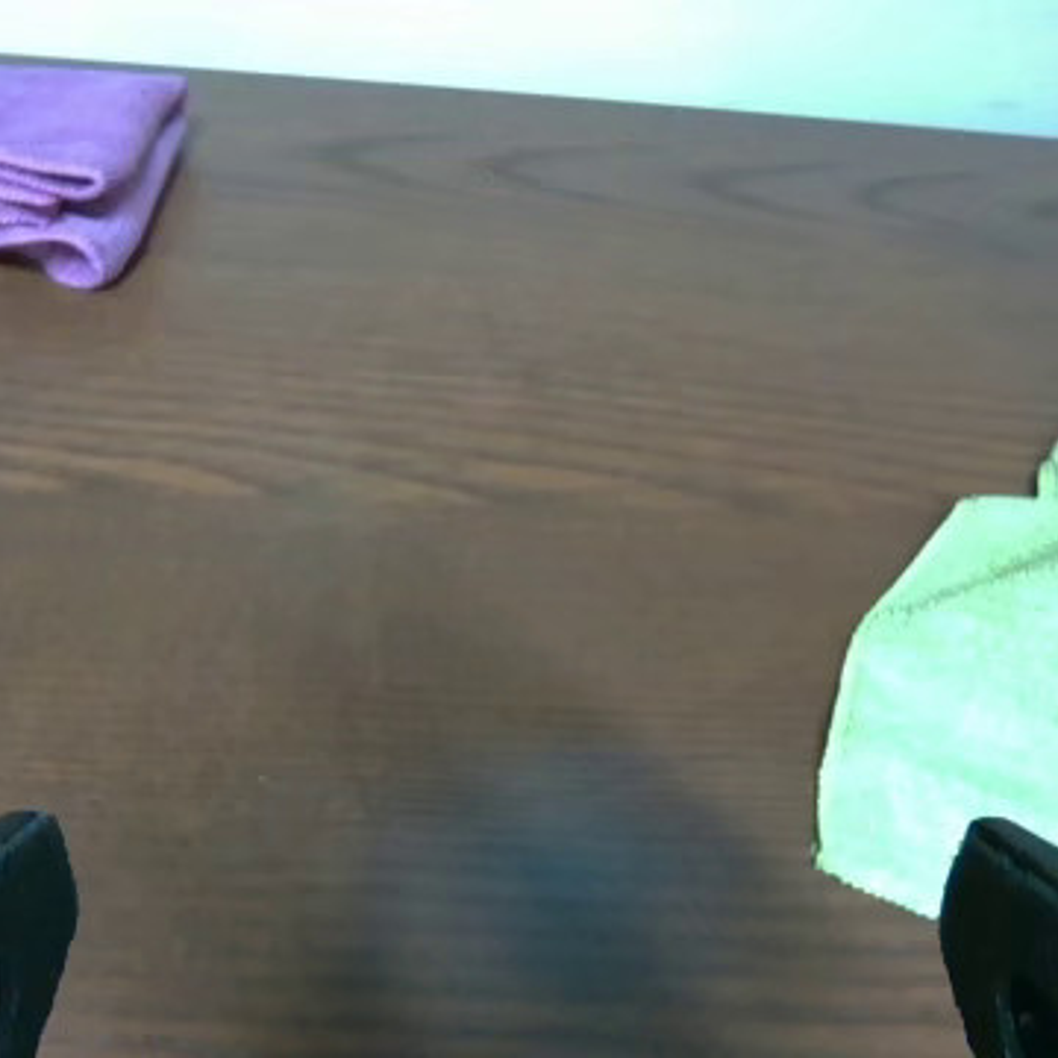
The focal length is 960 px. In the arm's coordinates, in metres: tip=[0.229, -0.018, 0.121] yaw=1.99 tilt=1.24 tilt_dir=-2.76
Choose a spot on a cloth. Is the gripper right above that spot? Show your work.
Cloth: at (19, 157)
Spot straight below the gripper: below the image
Error right in the image ≈ -0.179 m
Error up in the image ≈ 0.316 m
Image right, in the arm's axes = (cos(yaw), sin(yaw)) = (cos(1.99), sin(1.99)) = (-0.407, 0.913)
Image up, in the arm's axes = (-sin(yaw), cos(yaw)) = (-0.913, -0.407)
Move = error right × image right + error up × image up = -0.179 × (-0.407, 0.913) + 0.316 × (-0.913, -0.407) = (-0.216, -0.292) m
Target = tip + move = (0.229, -0.018) + (-0.216, -0.292) = (0.013, -0.310) m
Length of the move = √((-0.216)² + (-0.292)²) = 0.363 m
Lined up (within 0.02 m)? 0.363 ≥ 0.02, so no
